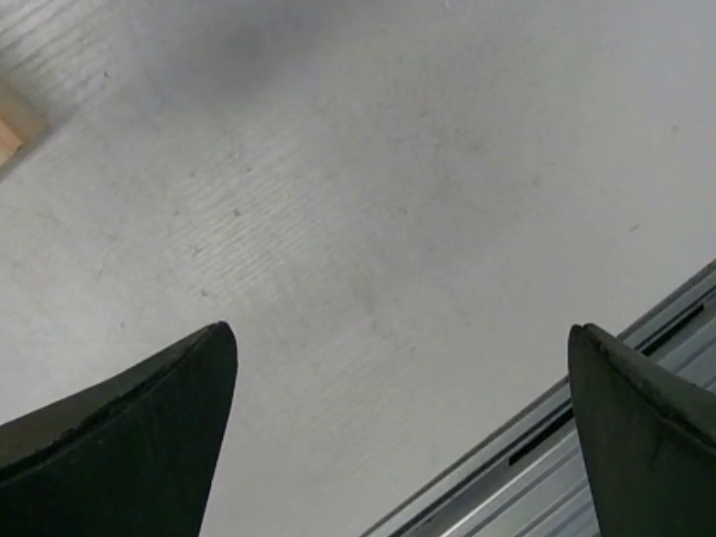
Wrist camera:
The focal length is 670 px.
> How far into the scene is the spot at (270,104), counting from the camera, in m? A rough figure will do.
0.29
> Tell me the distance from the viewpoint to the bare table at pixel (396,149). I need it in m. A rough figure will do.
0.31
> For this image, determine the depth of the spot at (715,48). I need it in m. A rough figure will do.
0.33
> I need to know if the spot at (51,103) is closer than 0.7 metres to the camera. (yes/no)
Yes.
> Of the spot at (580,401) and the spot at (710,104), which is a longer way from the camera?
spot at (710,104)
